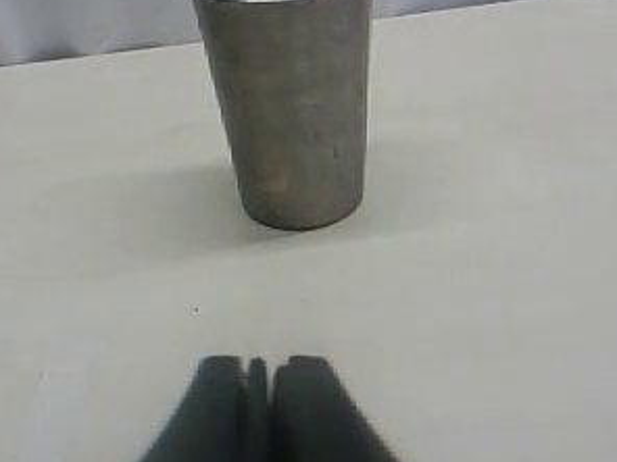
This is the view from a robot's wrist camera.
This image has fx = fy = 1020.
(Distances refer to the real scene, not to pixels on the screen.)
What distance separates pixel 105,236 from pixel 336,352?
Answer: 5.7in or so.
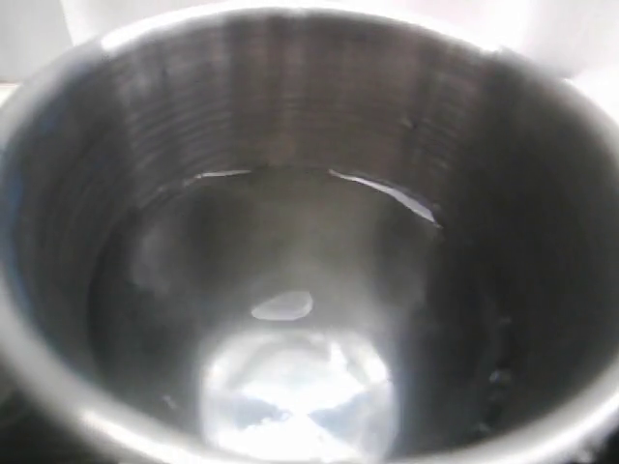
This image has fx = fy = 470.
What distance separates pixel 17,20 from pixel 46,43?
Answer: 1.2in or so.
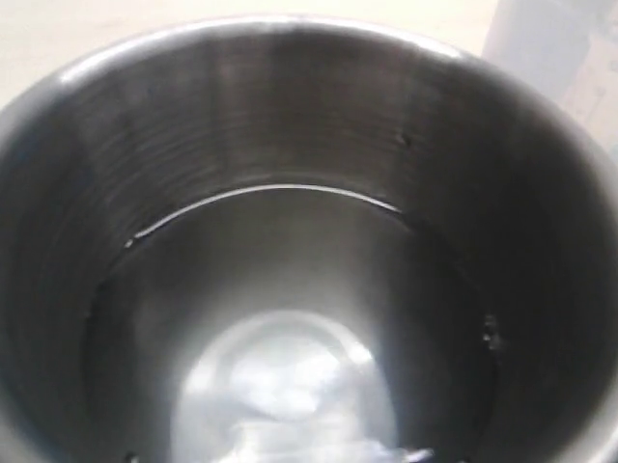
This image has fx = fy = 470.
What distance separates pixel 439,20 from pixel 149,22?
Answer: 8.0in or so.
